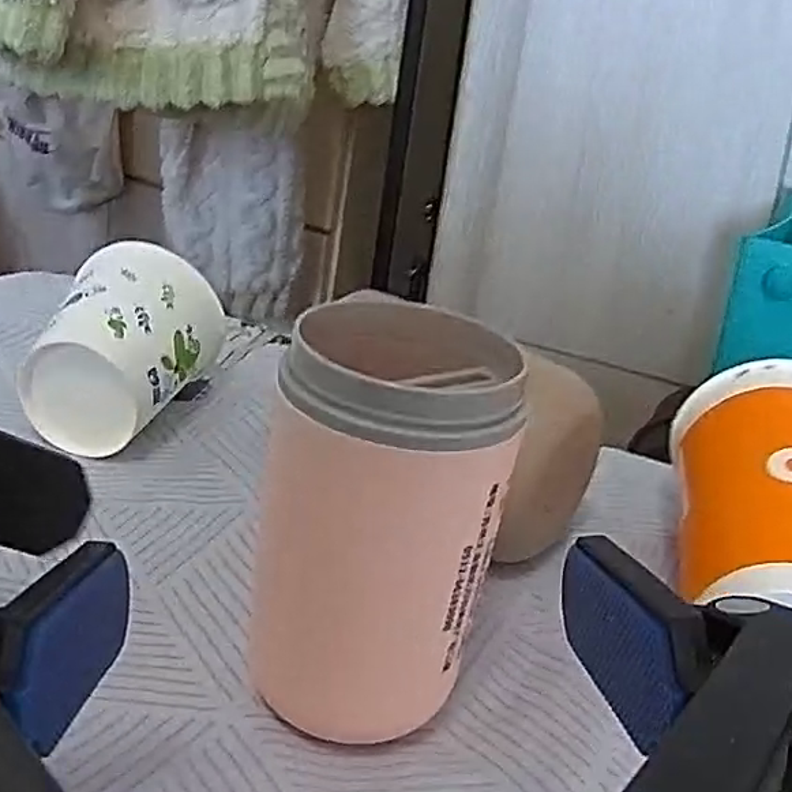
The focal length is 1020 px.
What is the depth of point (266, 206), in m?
1.160
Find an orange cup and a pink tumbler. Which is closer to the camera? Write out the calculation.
Orange cup: pixel (779, 449), depth ≈ 32.5 cm
Pink tumbler: pixel (400, 405), depth ≈ 22.0 cm
Depths: 22.0 < 32.5
Closer to the camera: pink tumbler
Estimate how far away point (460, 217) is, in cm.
108.3
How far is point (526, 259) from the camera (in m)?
1.064
